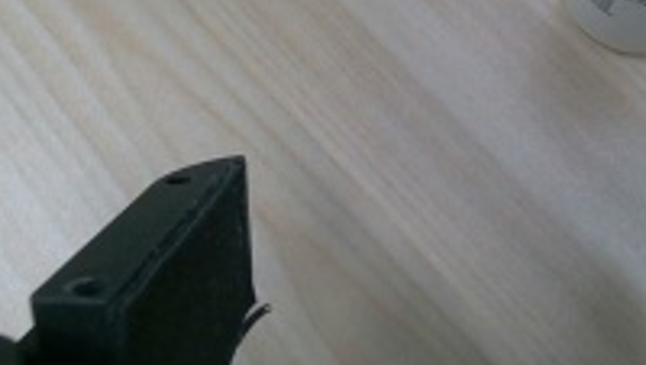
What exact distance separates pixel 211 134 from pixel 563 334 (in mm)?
75

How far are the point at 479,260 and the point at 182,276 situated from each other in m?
0.067

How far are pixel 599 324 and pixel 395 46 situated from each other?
0.215 ft

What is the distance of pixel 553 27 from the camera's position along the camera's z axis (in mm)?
136

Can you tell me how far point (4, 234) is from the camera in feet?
0.456

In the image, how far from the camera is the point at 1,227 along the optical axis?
0.457 feet

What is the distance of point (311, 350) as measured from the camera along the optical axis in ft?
0.416

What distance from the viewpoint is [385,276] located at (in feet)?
0.421

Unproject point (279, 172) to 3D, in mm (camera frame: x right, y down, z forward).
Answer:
(-8, -2, 135)

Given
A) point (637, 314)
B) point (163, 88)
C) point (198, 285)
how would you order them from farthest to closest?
point (163, 88), point (637, 314), point (198, 285)

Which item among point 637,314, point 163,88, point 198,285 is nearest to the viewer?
point 198,285

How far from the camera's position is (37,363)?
6.8 centimetres

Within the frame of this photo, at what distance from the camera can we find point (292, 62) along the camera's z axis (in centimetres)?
14.1

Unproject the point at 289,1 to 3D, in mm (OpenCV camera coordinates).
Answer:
(-6, -37, 144)

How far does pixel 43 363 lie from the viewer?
0.222ft

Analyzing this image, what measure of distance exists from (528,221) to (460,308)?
20 mm

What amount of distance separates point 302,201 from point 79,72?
0.052 meters

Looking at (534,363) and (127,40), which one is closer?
(534,363)

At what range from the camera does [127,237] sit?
0.076 metres

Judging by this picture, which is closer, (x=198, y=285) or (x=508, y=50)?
(x=198, y=285)

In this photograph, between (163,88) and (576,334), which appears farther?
(163,88)

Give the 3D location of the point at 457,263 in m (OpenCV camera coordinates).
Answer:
(0.025, 0.015, 0.127)
